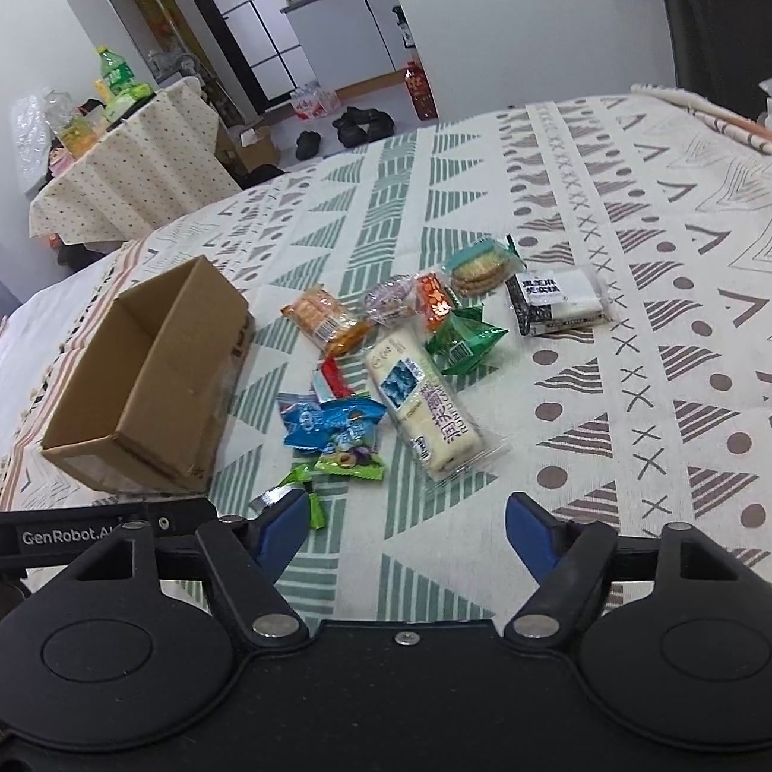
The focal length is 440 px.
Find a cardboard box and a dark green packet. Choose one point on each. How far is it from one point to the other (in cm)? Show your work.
Cardboard box: pixel (139, 419), depth ≈ 26.5 cm
Dark green packet: pixel (462, 341), depth ≈ 28.9 cm
Offset across the image ≈ 22.7 cm
Depth offset = 28.9 - 26.5 = 2.4 cm
Distance = √(offset across the image² + depth offset²) = √(22.7² + 2.4²) = 22.8 cm
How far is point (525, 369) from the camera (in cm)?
29.4
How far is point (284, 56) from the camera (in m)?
2.435
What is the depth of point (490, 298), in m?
0.348
